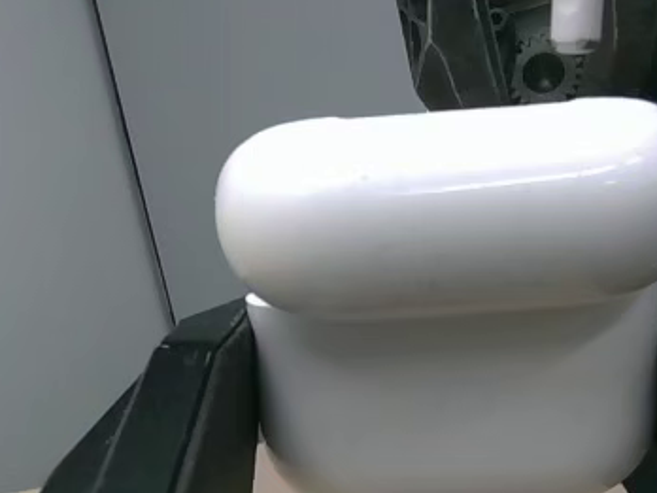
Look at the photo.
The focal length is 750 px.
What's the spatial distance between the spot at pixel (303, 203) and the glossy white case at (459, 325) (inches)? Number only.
0.9
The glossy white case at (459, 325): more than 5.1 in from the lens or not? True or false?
false
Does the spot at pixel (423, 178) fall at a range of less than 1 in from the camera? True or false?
false
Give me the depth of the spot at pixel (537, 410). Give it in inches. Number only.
3.3
